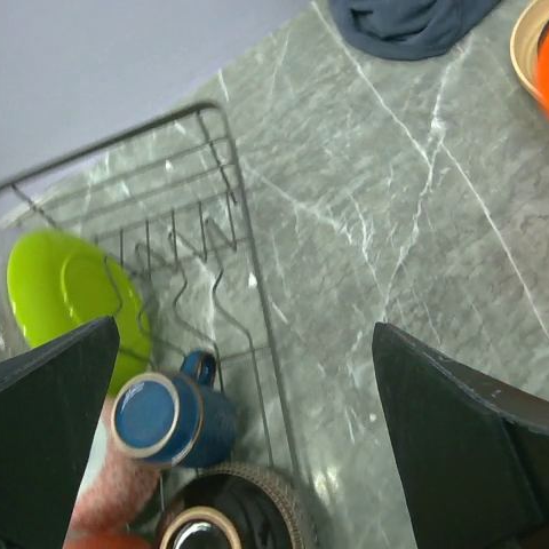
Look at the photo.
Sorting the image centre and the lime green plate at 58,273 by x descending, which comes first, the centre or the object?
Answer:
the centre
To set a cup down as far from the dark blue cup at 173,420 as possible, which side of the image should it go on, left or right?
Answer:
right
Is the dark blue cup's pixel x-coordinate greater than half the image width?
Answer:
no
